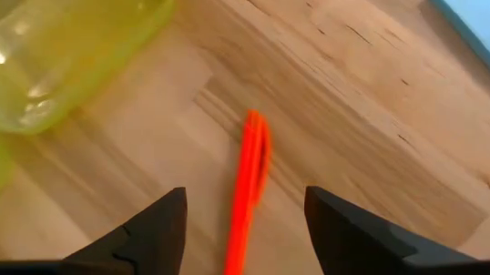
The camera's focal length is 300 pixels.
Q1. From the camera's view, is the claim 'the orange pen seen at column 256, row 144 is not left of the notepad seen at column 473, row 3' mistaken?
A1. yes

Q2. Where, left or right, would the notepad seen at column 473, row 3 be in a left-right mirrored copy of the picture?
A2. left

